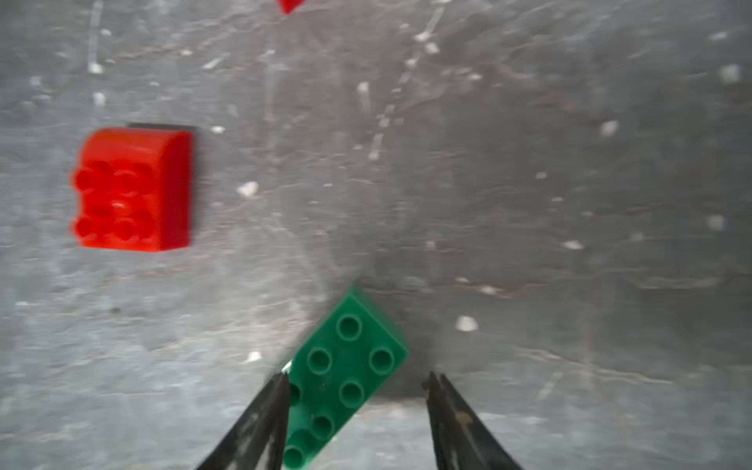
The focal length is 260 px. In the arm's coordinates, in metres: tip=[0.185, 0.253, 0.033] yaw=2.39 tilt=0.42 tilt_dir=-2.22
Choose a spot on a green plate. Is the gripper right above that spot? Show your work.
Green plate: at (345, 366)
Where the gripper would land: (364, 383)
Error right in the picture ≈ -0.006 m
Error up in the picture ≈ 0.005 m
Picture right, in the arm's axes = (cos(yaw), sin(yaw)) = (cos(2.39), sin(2.39)) = (-0.731, 0.683)
Picture up, in the arm's axes = (-sin(yaw), cos(yaw)) = (-0.683, -0.731)
Move = error right · picture right + error up · picture up = -0.006 · (-0.731, 0.683) + 0.005 · (-0.683, -0.731) = (0.001, -0.008) m
Target = tip + move = (0.185, 0.253) + (0.001, -0.008) = (0.186, 0.245) m
Length of the move = √(0.001² + (-0.008)²) = 0.008 m
Lined up (within 0.02 m)? 0.008 < 0.02, so yes
